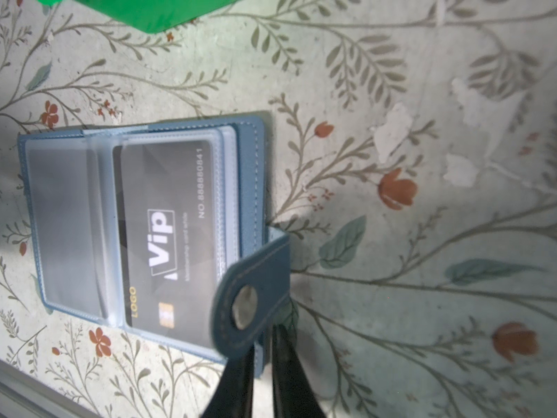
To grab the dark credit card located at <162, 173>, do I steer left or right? left
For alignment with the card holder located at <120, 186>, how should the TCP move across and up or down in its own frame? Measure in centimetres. left by 6.7 centimetres / up by 4.4 centimetres
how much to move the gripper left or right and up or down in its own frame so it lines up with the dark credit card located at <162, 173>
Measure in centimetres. left by 4.3 centimetres / up by 5.2 centimetres
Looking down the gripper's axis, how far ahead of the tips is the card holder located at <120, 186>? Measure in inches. 1.7 inches
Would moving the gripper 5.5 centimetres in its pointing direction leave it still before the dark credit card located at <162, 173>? no
